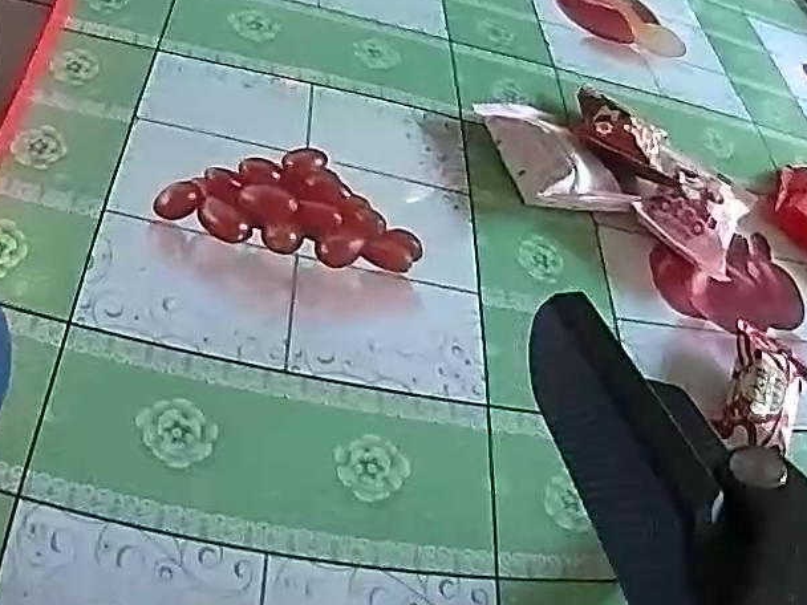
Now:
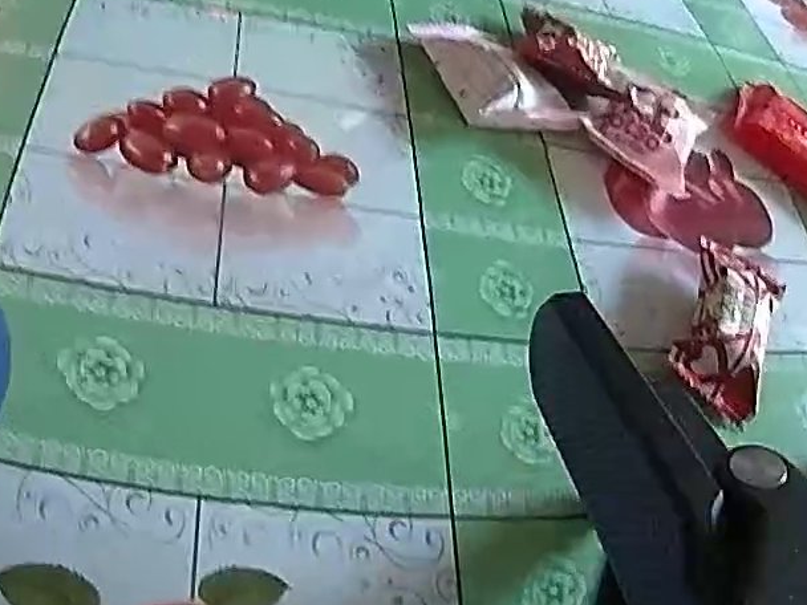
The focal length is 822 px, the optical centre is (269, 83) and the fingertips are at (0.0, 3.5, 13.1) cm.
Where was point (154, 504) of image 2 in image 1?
[225, 558]
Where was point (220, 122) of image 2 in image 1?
[293, 194]
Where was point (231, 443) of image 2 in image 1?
[297, 503]
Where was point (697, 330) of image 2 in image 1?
[730, 411]
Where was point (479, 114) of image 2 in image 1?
[537, 196]
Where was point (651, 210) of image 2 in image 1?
[692, 291]
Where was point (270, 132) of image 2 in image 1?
[339, 204]
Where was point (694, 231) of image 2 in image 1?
[732, 314]
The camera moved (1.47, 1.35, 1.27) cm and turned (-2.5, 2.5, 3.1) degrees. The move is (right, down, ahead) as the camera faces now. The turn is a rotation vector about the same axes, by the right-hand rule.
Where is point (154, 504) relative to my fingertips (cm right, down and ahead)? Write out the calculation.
In image 1: (225, 558)
Lens distortion: too large to triangulate
Depth by eye ≈ 18.1 cm
Right of the camera ≈ -2.8 cm
Down from the camera ≈ 10.3 cm
From the fingertips = (right, down, depth) - fingertips = (-2.8, 10.3, 18.1) - (0.0, 3.5, 13.1) = (-2.8, 6.8, 5.0) cm
Between the fingers? no
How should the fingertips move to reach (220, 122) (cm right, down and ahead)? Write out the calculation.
In image 1: (293, 194)
Lens distortion: small
With the camera's turn undone = (293, 194) rotated by (2.5, -2.5, -3.1) degrees = (262, 157)
Disparity in x = 262 - 220 = 42 px
Pixels from centre = 262 - 269 = -7 px
Depth = (focal length × move right - pixels from centre × move ahead) / disparity = (822 × 1.47 - (-7) × 1.27) / 42 = (1208.34 - (-8.89)) / 42 = 1217.23 / 42 = 29.0 cm
Right of the camera = (x - centre x) × depth / focal length = (220 - 269) × 29.0 / 822 = -1.7 cm
Down from the camera = (y - centre y) × depth / focal length = (122 - 83) × 29.0 / 822 = 1.4 cm
From the fingertips = (right, down, depth) - fingertips = (-1.7, 1.4, 29.0) - (0.0, 3.5, 13.1) = (-1.7, -2.1, 15.9) cm
Between the fingers? no
